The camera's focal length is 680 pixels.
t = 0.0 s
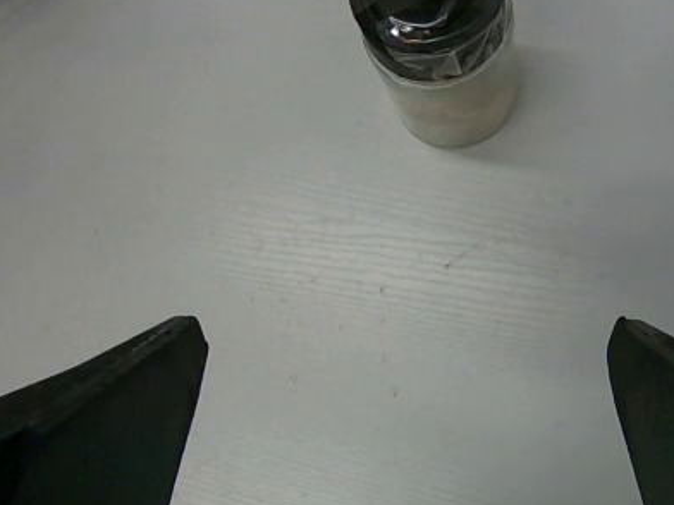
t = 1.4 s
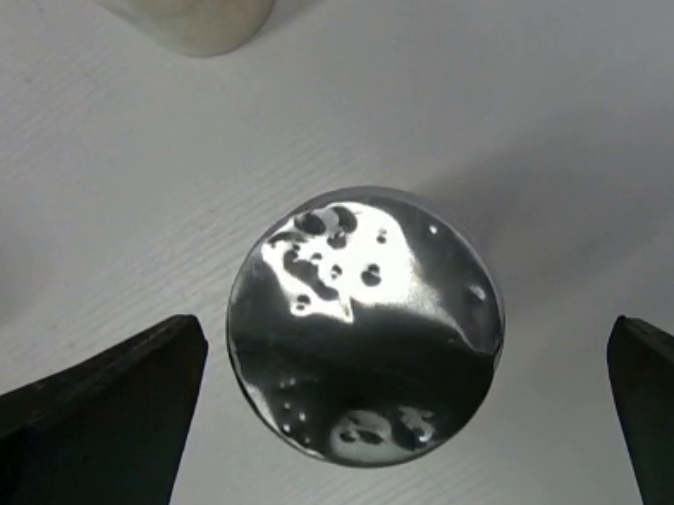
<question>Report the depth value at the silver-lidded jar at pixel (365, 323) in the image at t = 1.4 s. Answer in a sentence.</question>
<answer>The silver-lidded jar at pixel (365, 323) in the image at t = 1.4 s has a depth from the camera of 5.3 inches.</answer>
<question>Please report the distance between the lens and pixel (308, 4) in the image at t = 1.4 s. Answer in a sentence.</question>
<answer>The depth of pixel (308, 4) in the image at t = 1.4 s is 11.1 inches.</answer>
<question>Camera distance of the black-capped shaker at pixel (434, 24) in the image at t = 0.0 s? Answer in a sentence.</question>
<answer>The camera's distance to the black-capped shaker at pixel (434, 24) in the image at t = 0.0 s comes out to 9.6 inches.</answer>
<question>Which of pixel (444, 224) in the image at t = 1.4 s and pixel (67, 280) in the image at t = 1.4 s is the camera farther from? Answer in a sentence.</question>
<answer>Comparing pixel (444, 224) in the image at t = 1.4 s with pixel (67, 280) in the image at t = 1.4 s, the object at greater depth is pixel (67, 280) in the image at t = 1.4 s.</answer>
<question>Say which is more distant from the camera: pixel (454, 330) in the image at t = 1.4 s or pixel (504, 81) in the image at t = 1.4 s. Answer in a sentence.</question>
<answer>Checking pixel (454, 330) in the image at t = 1.4 s against pixel (504, 81) in the image at t = 1.4 s, the farther from the camera turns out to be pixel (504, 81) in the image at t = 1.4 s.</answer>
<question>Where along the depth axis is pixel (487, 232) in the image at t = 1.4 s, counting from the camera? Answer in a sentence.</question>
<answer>Pixel (487, 232) in the image at t = 1.4 s appears at a camera distance of 10.9 inches.</answer>
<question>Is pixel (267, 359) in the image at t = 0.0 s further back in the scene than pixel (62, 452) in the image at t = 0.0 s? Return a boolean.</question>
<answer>True</answer>
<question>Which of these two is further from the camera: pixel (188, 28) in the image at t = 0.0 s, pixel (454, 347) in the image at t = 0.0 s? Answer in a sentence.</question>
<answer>Of pixel (188, 28) in the image at t = 0.0 s and pixel (454, 347) in the image at t = 0.0 s, the more distant from the viewpoint is pixel (188, 28) in the image at t = 0.0 s.</answer>
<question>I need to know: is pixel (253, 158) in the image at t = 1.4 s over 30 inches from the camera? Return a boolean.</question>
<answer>False</answer>
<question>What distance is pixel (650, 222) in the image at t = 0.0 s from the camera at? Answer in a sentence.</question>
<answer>Pixel (650, 222) in the image at t = 0.0 s sits 12.3 inches from the camera.</answer>
